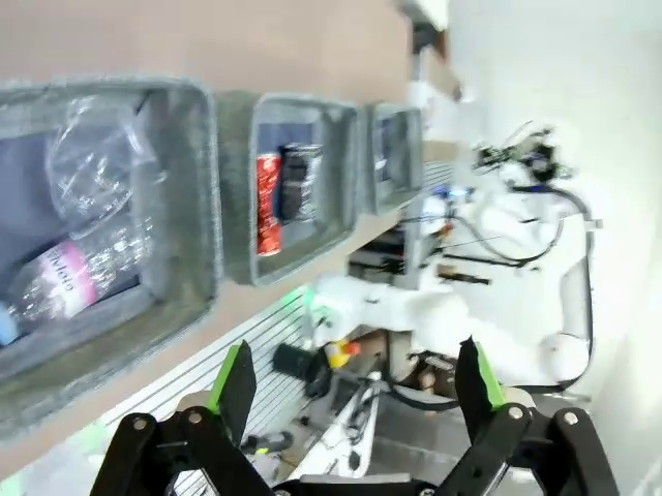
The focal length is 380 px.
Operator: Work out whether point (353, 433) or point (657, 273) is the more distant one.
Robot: Point (657, 273) lies farther out.
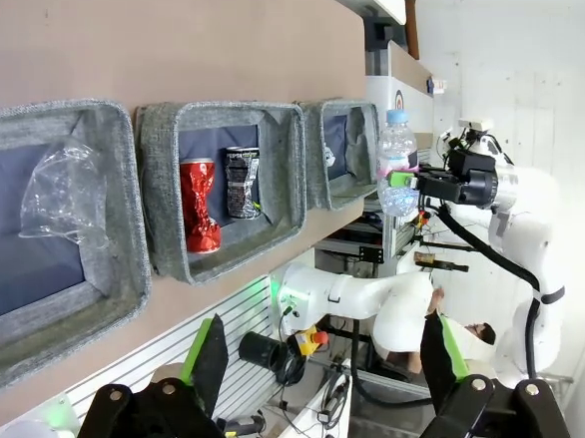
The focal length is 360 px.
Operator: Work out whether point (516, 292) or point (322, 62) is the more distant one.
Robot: Point (516, 292) lies farther out.
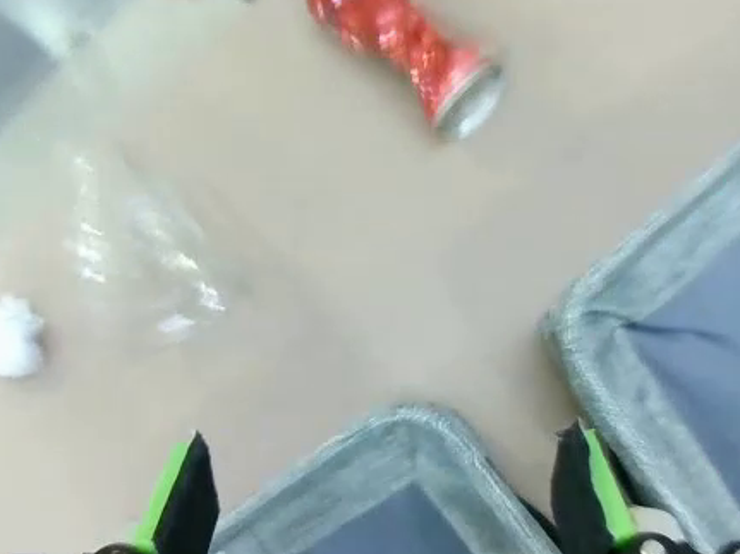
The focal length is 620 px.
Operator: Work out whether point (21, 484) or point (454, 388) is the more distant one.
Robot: Point (21, 484) lies farther out.
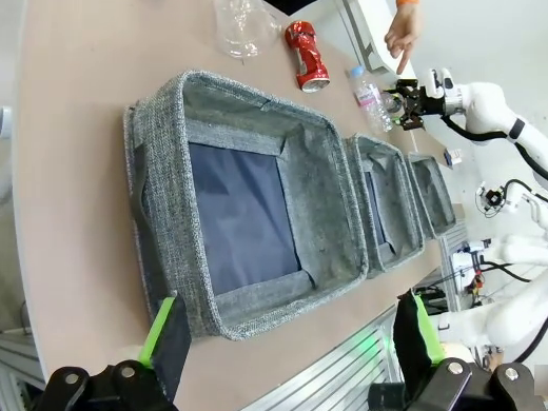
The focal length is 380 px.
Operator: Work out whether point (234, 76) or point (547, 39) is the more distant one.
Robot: Point (547, 39) lies farther out.
